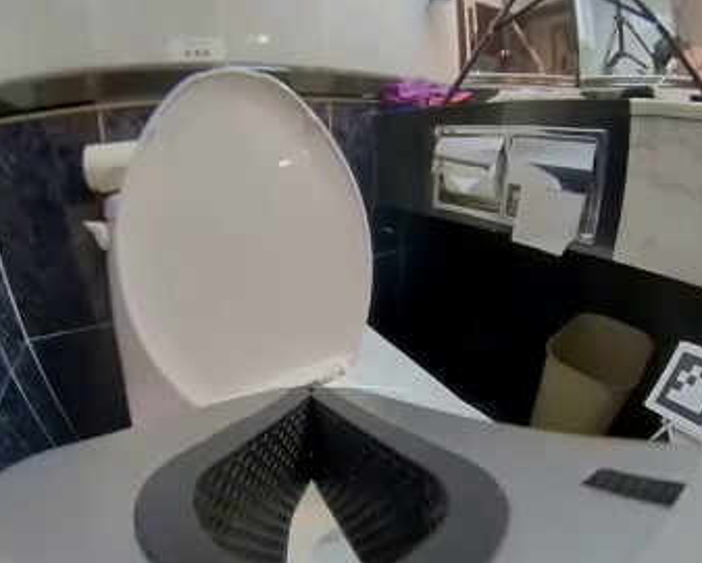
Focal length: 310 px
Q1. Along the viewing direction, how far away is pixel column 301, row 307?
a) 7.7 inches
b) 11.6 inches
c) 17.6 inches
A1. c

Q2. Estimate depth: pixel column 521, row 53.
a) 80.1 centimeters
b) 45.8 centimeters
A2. a

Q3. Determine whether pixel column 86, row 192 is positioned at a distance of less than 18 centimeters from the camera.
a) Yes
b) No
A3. b

